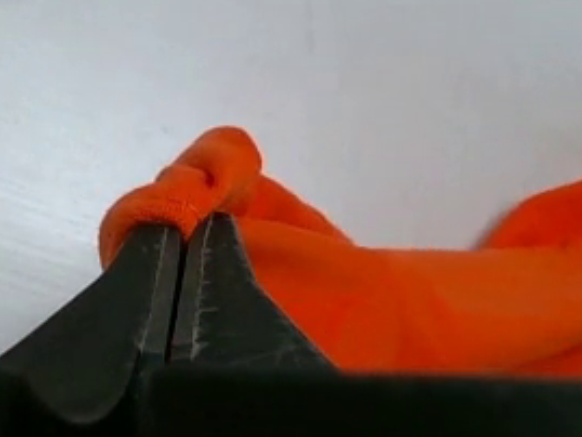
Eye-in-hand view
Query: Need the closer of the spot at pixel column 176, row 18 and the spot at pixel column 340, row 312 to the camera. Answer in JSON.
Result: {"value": "spot at pixel column 340, row 312"}
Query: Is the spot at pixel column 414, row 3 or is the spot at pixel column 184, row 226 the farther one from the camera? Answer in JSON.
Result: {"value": "spot at pixel column 414, row 3"}
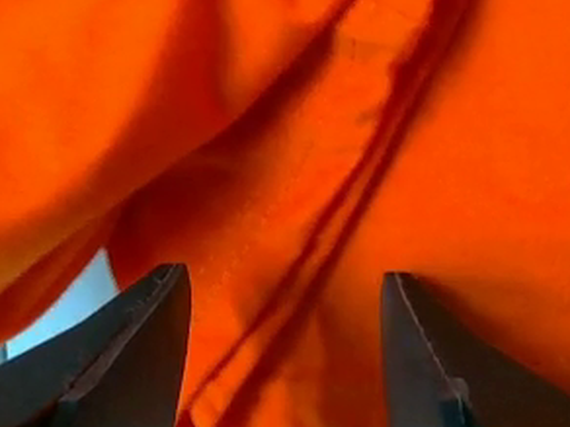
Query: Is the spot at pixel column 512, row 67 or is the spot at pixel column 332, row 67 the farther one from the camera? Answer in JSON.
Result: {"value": "spot at pixel column 332, row 67"}
